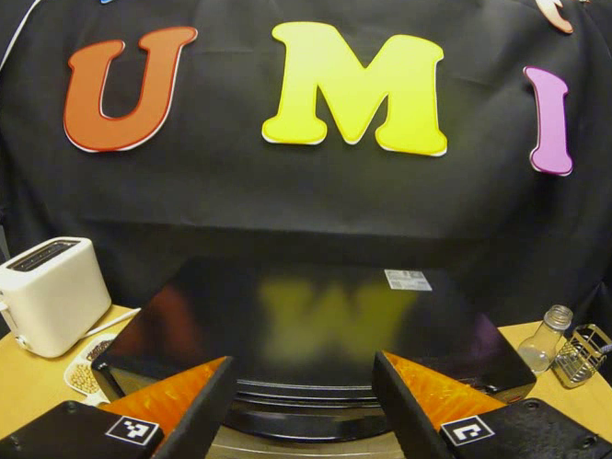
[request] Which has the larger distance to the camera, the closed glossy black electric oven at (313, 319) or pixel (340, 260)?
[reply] pixel (340, 260)
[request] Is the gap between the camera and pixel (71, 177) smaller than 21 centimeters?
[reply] no
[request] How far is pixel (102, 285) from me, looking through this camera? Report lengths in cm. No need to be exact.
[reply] about 44 centimeters
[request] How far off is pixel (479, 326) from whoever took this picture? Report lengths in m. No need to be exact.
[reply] about 0.20 meters
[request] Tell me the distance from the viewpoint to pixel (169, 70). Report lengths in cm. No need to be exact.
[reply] about 42 centimeters
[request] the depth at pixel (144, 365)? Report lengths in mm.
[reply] about 146 millimeters
